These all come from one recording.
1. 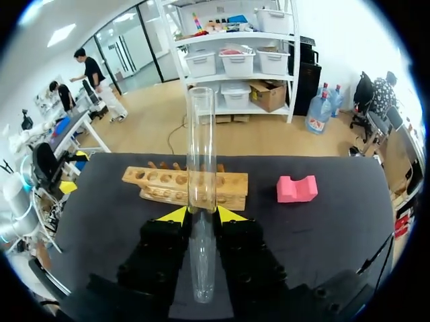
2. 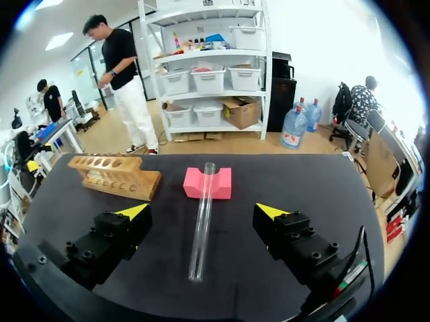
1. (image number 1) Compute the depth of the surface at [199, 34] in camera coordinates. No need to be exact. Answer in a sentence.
From where the picture was taken, the surface at [199, 34] is about 999 mm away.
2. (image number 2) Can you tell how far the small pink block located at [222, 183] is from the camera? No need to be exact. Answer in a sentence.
The small pink block located at [222, 183] has a depth from the camera of 224 mm.
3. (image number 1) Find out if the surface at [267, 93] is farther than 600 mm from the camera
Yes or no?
Yes
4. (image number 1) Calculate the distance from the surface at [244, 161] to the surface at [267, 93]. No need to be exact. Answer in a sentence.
Measured in 3D, the distance from the surface at [244, 161] to the surface at [267, 93] is 1186 mm.
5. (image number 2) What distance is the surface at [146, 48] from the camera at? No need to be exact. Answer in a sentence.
The picture puts the surface at [146, 48] at a depth of 949 mm.
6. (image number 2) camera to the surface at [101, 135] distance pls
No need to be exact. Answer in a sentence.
The camera depth at the surface at [101, 135] is 2271 mm.
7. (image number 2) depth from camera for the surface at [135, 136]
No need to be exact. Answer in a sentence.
The surface at [135, 136] has a depth from the camera of 1510 mm.
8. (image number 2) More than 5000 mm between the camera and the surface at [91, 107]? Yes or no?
No
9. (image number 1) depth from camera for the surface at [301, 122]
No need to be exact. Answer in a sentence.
The estimated depth of the surface at [301, 122] from the camera is 1400 mm.
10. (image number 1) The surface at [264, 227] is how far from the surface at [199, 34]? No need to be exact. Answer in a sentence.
The direct distance between the surface at [199, 34] and the surface at [264, 227] works out to 1538 mm.
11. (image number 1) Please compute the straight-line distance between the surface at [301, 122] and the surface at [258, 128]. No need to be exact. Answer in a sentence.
From the surface at [301, 122] to the surface at [258, 128] it is 586 mm.
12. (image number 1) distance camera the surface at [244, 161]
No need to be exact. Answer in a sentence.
The surface at [244, 161] sits 331 mm from the camera.
